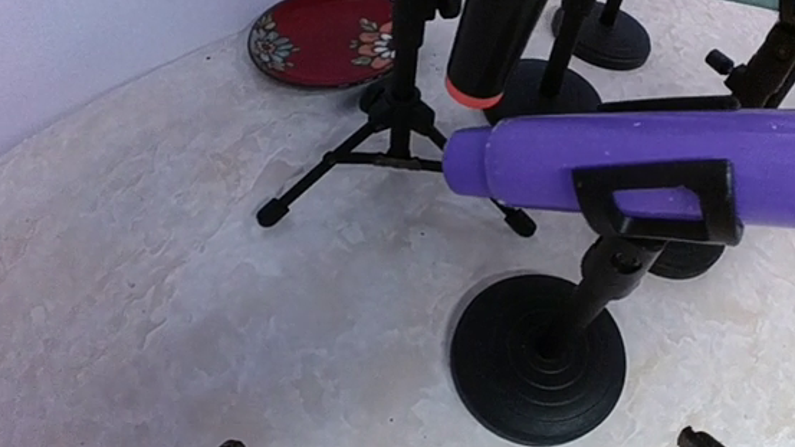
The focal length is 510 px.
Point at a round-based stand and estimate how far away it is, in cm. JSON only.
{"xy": [534, 394], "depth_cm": 28.6}
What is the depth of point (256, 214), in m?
0.345
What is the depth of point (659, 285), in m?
0.354
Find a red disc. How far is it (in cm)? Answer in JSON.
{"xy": [319, 39], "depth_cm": 44.8}
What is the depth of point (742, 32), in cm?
60.0
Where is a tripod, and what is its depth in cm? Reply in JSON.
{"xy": [396, 109], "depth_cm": 31.8}
